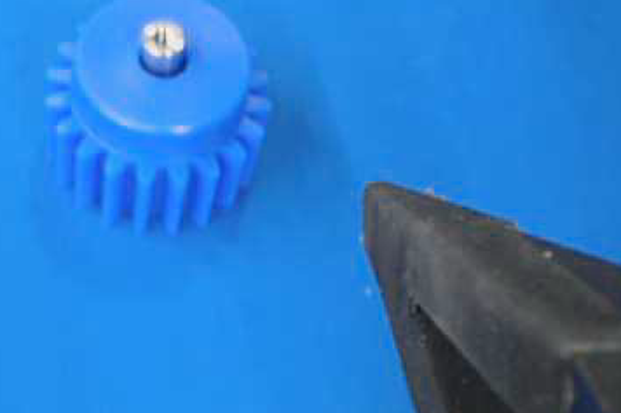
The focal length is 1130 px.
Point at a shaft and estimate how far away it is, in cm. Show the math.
Location: (159, 46)
Edge pixels: (140, 47), (187, 47)
Apparent size = 187 − 140 = 47 px
True size ≈ 1.3 cm
Distance = focal length × true size ÷ apparent size = 1130 × 1.3 ÷ 47 = 31.3 cm
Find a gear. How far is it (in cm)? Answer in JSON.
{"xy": [156, 119], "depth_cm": 29.9}
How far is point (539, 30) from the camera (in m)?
0.383
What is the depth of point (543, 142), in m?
0.358
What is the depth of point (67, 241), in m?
0.325
